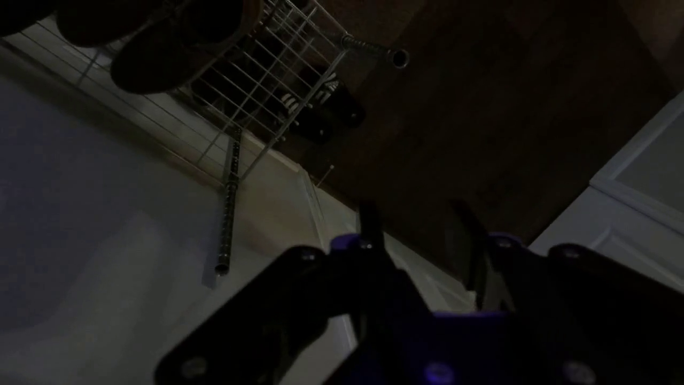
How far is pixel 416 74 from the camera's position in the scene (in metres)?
1.306

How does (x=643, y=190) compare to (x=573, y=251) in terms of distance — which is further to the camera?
(x=643, y=190)

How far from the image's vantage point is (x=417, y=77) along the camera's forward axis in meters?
1.315

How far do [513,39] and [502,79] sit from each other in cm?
13.3

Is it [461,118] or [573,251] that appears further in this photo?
[461,118]

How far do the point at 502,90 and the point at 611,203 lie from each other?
2.548ft

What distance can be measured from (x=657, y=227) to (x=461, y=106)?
3.061 ft

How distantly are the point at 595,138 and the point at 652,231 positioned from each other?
16.77 inches

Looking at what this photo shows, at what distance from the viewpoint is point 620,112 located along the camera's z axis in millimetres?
1566

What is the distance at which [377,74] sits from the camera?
4.208ft

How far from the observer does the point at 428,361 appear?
0.071m

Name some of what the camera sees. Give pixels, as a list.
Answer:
- dark floor (481, 122)

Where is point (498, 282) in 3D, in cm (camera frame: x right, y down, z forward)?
(4.3, 2.5, 10.9)

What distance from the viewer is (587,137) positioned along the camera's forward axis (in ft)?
5.209

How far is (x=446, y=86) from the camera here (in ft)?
4.436

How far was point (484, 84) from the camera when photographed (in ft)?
4.525

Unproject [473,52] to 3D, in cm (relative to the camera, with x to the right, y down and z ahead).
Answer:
(43.2, -47.5, 131.6)
